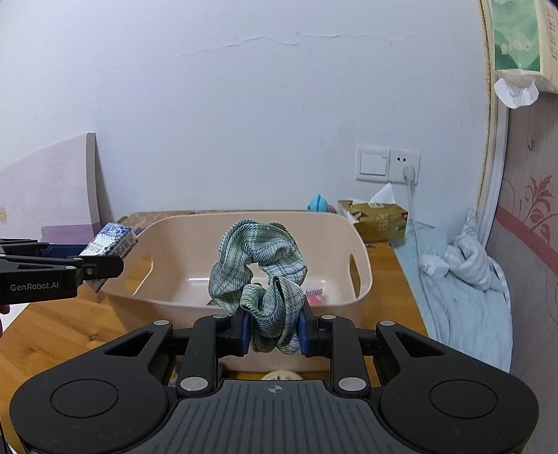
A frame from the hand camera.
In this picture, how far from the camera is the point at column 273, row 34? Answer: 537 millimeters.
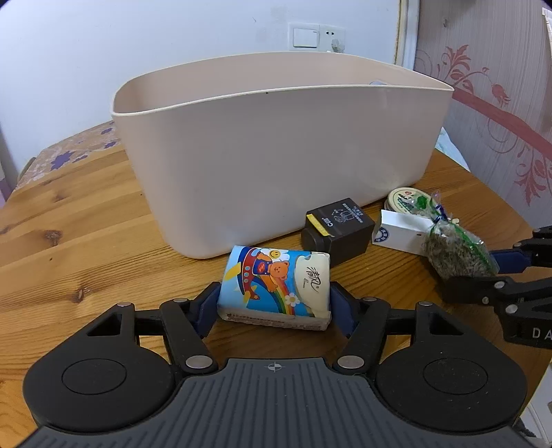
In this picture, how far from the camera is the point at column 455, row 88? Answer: 531 millimeters.
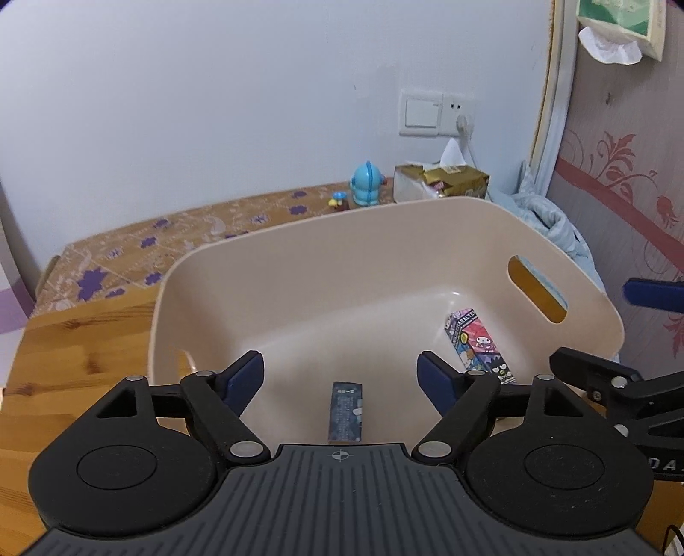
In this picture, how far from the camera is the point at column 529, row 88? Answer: 540 millimeters.
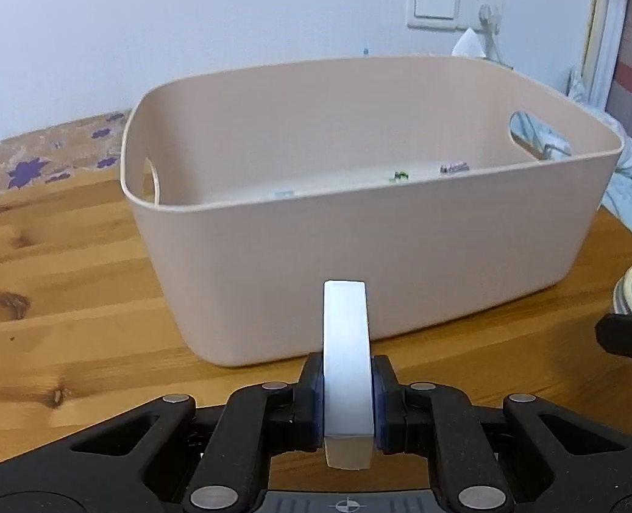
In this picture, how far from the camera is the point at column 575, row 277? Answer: 312 millimeters.
